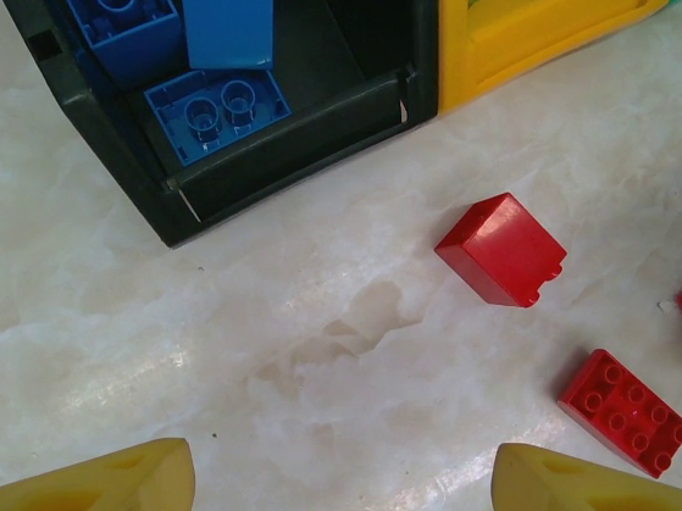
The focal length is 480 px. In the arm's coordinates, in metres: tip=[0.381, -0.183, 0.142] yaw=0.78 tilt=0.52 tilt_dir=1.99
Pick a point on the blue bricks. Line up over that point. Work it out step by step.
Blue bricks: at (215, 110)
Spot straight below the gripper: (288, 373)
Error right in the picture ≈ -0.032 m
Error up in the picture ≈ 0.107 m
Picture right, in the arm's axes = (cos(yaw), sin(yaw)) = (cos(0.78), sin(0.78)) = (0.711, 0.703)
Picture up, in the arm's axes = (-sin(yaw), cos(yaw)) = (-0.703, 0.711)
Move = error right × picture right + error up × picture up = -0.032 × (0.711, 0.703) + 0.107 × (-0.703, 0.711) = (-0.098, 0.054) m
New position = tip + move = (0.381, -0.183) + (-0.098, 0.054) = (0.283, -0.129) m
Distance to move = √((-0.098)² + 0.054²) = 0.112 m
Lined up before the move (within 0.02 m)? 0.112 ≥ 0.02, so no
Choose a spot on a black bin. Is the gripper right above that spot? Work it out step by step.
Black bin: at (287, 165)
Spot straight below the gripper: (288, 373)
Error right in the picture ≈ -0.005 m
Error up in the picture ≈ 0.083 m
Picture right, in the arm's axes = (cos(yaw), sin(yaw)) = (cos(0.78), sin(0.78)) = (0.711, 0.703)
Picture up, in the arm's axes = (-sin(yaw), cos(yaw)) = (-0.703, 0.711)
Move = error right × picture right + error up × picture up = -0.005 × (0.711, 0.703) + 0.083 × (-0.703, 0.711) = (-0.062, 0.055) m
New position = tip + move = (0.381, -0.183) + (-0.062, 0.055) = (0.319, -0.128) m
Distance to move = √((-0.062)² + 0.055²) = 0.083 m
Lined up (within 0.02 m)? 0.083 ≥ 0.02, so no
